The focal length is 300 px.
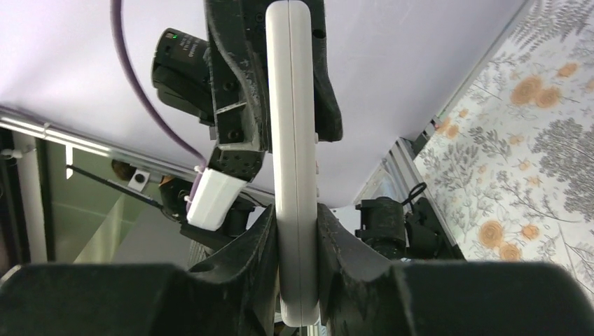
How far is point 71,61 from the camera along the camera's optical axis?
636 millimetres

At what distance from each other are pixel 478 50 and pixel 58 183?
362.0cm

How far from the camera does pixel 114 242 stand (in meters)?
3.564

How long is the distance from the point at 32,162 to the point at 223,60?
3182 mm

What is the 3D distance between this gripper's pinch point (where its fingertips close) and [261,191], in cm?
72.1

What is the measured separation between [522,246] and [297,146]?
1.319 ft

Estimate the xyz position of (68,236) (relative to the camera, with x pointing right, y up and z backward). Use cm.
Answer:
(-265.0, -75.0, -342.9)

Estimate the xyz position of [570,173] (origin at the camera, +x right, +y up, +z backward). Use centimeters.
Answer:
(32.0, -0.3, -35.4)

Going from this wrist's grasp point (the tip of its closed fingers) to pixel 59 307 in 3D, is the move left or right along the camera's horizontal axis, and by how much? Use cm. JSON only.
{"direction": "left", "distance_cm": 2.4}

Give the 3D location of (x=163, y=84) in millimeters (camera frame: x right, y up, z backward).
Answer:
(-121, 77, -268)

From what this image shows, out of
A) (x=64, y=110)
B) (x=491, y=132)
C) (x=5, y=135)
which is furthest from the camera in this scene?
(x=5, y=135)

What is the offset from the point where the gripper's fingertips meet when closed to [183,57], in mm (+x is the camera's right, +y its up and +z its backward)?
(-98, 116, -108)

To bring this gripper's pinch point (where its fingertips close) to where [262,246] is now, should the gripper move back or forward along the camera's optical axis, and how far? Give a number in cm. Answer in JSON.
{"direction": "back", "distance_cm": 5.8}

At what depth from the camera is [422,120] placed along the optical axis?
28.56 inches

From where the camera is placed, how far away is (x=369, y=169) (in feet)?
2.702

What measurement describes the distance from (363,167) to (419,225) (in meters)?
0.287

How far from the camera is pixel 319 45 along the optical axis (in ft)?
0.579

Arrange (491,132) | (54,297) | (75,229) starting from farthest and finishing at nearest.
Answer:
(75,229) > (491,132) > (54,297)

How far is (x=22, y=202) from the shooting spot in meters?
2.776

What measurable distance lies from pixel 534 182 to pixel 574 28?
21.9 cm

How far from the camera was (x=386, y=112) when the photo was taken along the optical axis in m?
0.717

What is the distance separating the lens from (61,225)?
3.299 m

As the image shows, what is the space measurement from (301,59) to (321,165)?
70.2 cm

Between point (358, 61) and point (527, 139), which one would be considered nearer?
point (527, 139)

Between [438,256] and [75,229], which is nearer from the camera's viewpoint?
[438,256]

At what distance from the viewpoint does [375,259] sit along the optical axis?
7.8 centimetres
